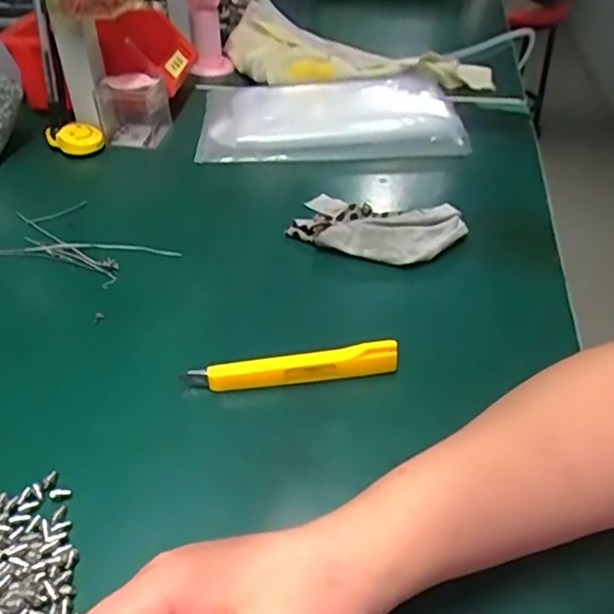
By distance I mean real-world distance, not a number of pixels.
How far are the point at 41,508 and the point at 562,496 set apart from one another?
0.809 feet

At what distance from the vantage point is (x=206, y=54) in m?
0.830

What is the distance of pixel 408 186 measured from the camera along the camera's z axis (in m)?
0.568

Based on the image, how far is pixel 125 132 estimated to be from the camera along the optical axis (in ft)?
2.141

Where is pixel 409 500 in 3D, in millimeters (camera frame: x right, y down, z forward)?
(40, 75, 227)

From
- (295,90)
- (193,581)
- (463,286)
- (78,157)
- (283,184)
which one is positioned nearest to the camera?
(193,581)

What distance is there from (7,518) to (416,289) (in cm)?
30.0

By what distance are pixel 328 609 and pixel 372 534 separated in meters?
0.034

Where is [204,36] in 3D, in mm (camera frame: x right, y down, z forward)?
(-133, -348, 810)

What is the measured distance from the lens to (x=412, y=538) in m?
0.215

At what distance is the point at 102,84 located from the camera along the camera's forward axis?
62.3 centimetres

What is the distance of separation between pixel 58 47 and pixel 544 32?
236.1cm

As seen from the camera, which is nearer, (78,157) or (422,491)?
(422,491)

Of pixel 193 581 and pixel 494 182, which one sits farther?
pixel 494 182

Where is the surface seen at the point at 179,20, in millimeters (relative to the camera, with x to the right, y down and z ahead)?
(-175, -390, 857)

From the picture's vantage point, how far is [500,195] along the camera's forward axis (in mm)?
551

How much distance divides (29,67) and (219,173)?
10.59 inches

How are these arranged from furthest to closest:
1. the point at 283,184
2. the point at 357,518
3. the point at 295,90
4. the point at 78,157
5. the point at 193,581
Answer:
the point at 295,90 > the point at 78,157 > the point at 283,184 > the point at 357,518 > the point at 193,581

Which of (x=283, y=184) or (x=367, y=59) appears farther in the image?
(x=367, y=59)

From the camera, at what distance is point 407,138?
0.613 m

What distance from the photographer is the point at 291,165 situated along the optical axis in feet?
1.939

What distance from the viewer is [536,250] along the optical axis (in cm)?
48.6

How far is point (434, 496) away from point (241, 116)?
21.36 inches
